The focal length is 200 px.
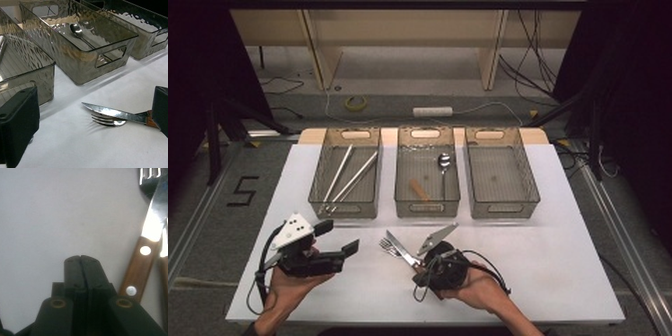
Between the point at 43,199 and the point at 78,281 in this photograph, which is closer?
the point at 78,281

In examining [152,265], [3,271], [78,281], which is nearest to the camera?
[78,281]

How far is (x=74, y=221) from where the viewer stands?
156 millimetres

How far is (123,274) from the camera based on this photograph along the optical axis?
0.14 m

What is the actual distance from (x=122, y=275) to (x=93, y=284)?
63mm

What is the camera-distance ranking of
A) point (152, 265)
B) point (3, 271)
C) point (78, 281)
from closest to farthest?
1. point (78, 281)
2. point (152, 265)
3. point (3, 271)

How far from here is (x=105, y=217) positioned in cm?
15.4

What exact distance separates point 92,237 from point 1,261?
76 millimetres

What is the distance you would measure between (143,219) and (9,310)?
12.0 cm

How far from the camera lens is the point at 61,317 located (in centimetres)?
6.1

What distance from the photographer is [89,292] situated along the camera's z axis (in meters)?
0.08

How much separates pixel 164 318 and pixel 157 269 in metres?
0.03

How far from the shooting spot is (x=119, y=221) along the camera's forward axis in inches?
5.95

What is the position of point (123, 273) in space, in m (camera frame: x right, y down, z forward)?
(0.027, 0.015, 0.138)

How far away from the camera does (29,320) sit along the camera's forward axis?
0.445 feet

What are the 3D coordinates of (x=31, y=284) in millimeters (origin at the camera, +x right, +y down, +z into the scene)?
(-39, 24, 144)

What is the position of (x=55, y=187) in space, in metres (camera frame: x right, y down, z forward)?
(-0.025, -0.056, 0.169)

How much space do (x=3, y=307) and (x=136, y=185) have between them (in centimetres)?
13.9

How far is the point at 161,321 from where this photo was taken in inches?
4.91

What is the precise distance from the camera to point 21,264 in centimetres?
15.0

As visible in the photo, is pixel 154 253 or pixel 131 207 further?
pixel 131 207

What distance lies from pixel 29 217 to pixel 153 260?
4.05 inches

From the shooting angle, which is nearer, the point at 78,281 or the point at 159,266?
the point at 78,281
